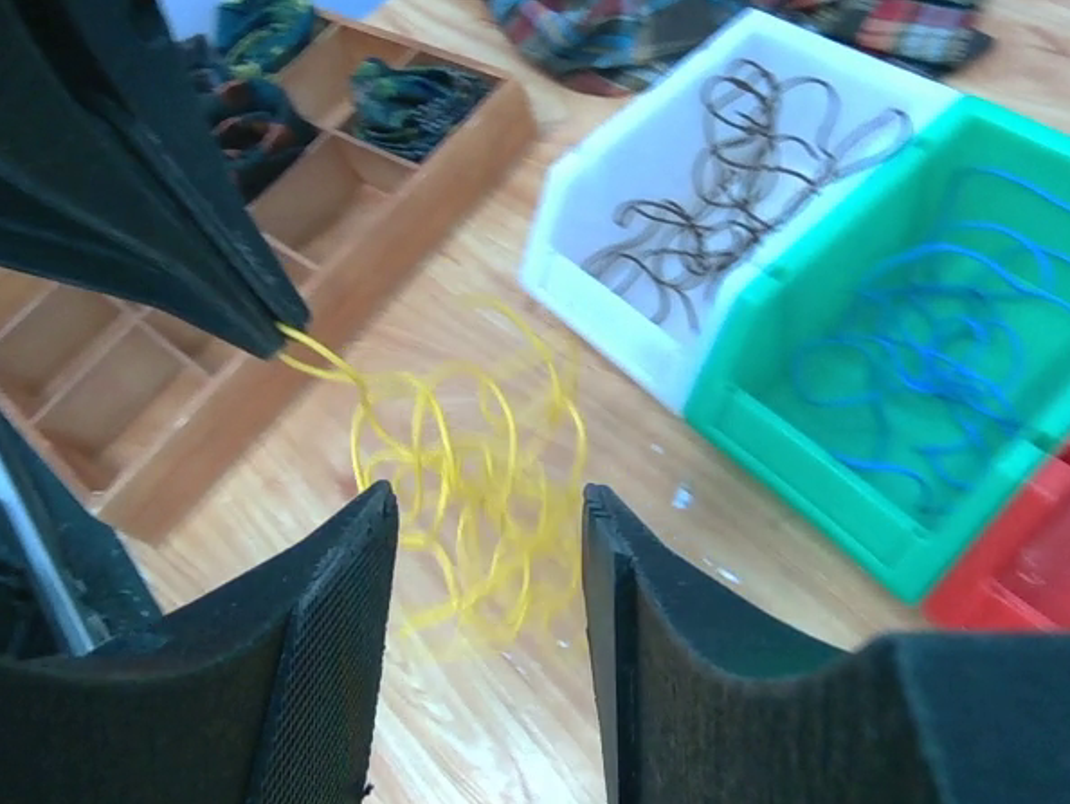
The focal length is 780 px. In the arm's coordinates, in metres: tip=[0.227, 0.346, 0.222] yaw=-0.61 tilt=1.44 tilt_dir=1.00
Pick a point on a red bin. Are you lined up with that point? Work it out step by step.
Red bin: pixel (1063, 552)
Spot straight below the gripper: (634, 716)
Gap right in the image ~ 0.175 m
Gap up in the image ~ 0.052 m
Image right, in the arm's axes = (cos(yaw), sin(yaw)) = (cos(-0.61), sin(-0.61)) = (0.820, -0.573)
Image up, in the arm's axes = (-sin(yaw), cos(yaw)) = (0.573, 0.820)
Move = gap right * image right + gap up * image up = 0.175 * (0.820, -0.573) + 0.052 * (0.573, 0.820) = (0.173, -0.058) m
New position = tip + move = (0.227, 0.346) + (0.173, -0.058) = (0.400, 0.288) m
Length of the move = sqrt(0.173**2 + (-0.058)**2) = 0.182 m
Lined up (within 0.02 m)? 0.182 >= 0.02, so no
